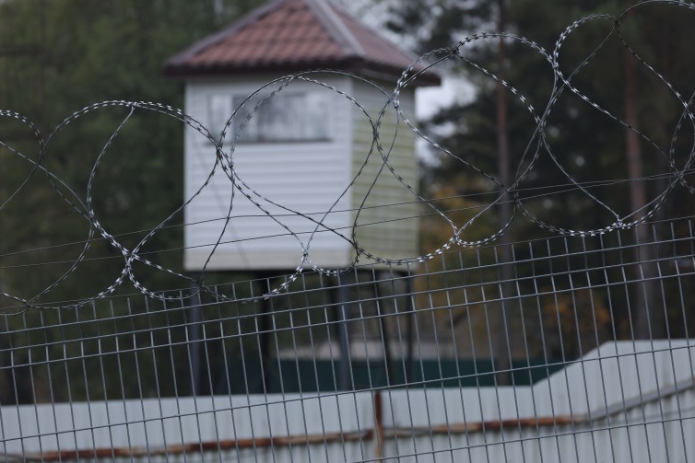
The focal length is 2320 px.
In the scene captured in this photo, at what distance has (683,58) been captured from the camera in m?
42.9

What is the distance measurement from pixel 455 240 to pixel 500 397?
4.31m

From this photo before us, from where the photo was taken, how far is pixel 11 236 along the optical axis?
47.2m

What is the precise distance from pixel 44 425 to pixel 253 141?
16106 mm

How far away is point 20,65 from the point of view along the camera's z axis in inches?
1944

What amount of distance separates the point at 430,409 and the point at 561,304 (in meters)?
41.4

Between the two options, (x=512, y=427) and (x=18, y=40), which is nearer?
(x=512, y=427)

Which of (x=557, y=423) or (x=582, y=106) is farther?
(x=582, y=106)

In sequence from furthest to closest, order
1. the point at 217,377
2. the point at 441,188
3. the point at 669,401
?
the point at 441,188
the point at 217,377
the point at 669,401

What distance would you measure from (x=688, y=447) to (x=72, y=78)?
36.5 meters

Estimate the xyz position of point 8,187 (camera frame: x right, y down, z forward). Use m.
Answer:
(-7.15, -0.93, 48.80)

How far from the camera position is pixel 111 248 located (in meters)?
49.1

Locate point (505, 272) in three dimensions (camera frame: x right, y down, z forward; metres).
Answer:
(3.06, 0.79, 44.93)

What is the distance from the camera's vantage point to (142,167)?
153 ft

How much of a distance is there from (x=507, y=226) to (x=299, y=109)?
2071cm

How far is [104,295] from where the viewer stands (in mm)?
9551

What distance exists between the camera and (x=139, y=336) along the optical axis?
40.0 m

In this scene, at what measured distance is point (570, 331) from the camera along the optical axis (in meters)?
49.0

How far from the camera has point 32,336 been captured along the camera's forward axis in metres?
45.2

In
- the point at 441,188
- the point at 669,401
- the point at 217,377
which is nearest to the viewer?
the point at 669,401

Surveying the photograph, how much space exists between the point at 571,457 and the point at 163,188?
34086 millimetres

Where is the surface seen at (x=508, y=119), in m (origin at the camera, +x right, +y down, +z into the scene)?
(3.53, -2.47, 50.95)

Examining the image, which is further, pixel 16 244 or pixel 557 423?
pixel 16 244
